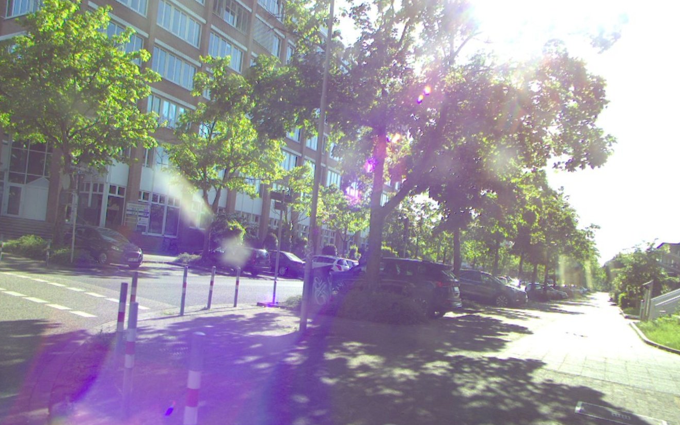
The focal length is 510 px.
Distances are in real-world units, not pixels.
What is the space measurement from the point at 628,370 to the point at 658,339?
6234 mm

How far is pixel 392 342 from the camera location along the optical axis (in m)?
8.59

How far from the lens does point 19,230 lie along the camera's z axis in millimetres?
26486

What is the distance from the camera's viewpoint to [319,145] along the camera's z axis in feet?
30.4

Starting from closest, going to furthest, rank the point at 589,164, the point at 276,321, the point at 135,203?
the point at 276,321, the point at 589,164, the point at 135,203

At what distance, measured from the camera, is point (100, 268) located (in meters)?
17.7

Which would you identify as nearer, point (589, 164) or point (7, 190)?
point (589, 164)

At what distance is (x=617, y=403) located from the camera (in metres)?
6.05

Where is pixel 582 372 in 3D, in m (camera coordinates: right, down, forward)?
(3.60, 2.30, 7.77)

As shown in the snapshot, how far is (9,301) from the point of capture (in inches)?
323

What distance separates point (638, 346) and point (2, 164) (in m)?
36.9

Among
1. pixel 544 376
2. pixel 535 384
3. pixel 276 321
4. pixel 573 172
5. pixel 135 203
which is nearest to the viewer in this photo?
pixel 535 384

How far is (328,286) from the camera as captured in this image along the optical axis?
29.3ft

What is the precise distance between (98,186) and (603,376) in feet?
110

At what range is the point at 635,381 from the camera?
7583 mm

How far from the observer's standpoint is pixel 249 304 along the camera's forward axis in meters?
13.3

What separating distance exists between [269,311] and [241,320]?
1971 mm

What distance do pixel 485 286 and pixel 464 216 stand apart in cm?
696

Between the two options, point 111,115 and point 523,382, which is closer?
point 523,382

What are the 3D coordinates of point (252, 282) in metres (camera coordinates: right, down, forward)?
(-3.86, 2.99, 22.14)

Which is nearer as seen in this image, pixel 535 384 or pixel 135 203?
pixel 535 384

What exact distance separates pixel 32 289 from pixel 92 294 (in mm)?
1182

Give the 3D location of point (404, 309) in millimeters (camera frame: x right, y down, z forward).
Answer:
(1413, 2092, 11432)
